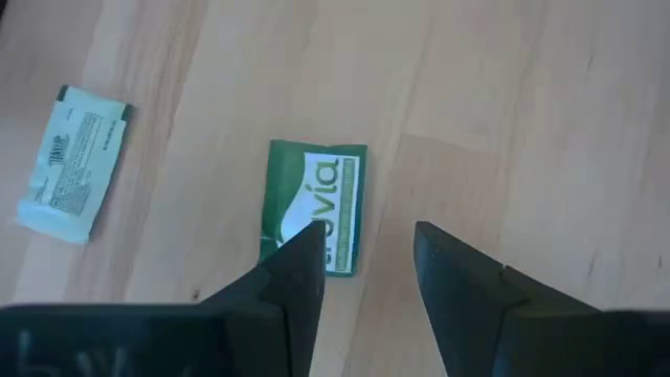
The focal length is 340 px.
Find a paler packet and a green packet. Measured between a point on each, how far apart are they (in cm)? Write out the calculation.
Paler packet: at (72, 167), depth ≈ 14.2 cm
Green packet: at (313, 204), depth ≈ 13.4 cm
Offset across the image ≈ 10.4 cm
Depth offset = 14.2 - 13.4 = 0.8 cm
Total distance = √(offset across the image² + depth offset²) = √(10.4² + 0.8²) = 10.4 cm
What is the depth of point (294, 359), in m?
0.071
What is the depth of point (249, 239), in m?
0.135
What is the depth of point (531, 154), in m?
0.135
